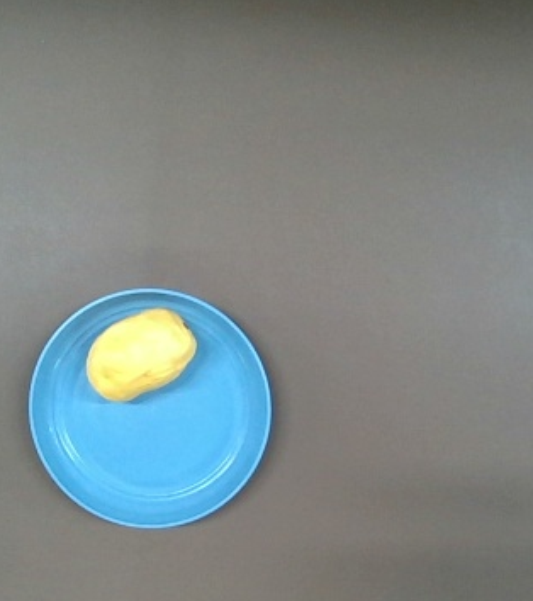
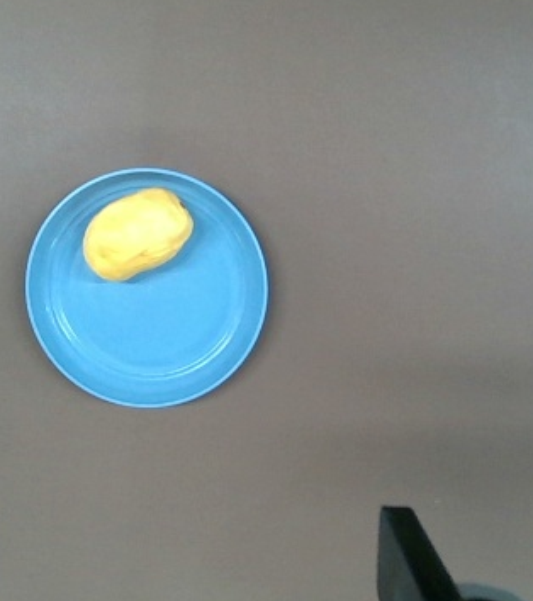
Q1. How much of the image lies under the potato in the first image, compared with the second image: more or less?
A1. Less.

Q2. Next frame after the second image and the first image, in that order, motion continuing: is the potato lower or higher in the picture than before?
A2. Lower.

